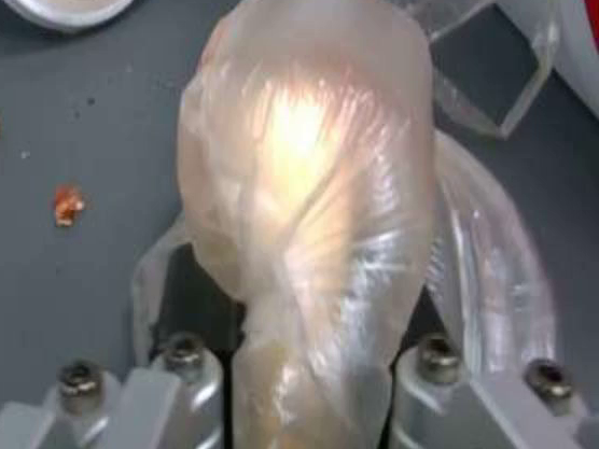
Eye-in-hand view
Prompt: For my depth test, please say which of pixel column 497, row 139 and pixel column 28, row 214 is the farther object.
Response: pixel column 497, row 139

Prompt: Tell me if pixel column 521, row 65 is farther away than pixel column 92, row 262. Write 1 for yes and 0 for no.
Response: 1

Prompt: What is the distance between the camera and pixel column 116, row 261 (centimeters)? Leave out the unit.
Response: 14

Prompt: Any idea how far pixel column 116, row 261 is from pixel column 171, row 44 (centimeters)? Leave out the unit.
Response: 10

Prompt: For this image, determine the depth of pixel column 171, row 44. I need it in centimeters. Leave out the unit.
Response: 21

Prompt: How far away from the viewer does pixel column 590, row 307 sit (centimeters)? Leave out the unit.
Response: 14

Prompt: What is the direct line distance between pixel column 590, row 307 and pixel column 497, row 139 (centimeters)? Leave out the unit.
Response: 5

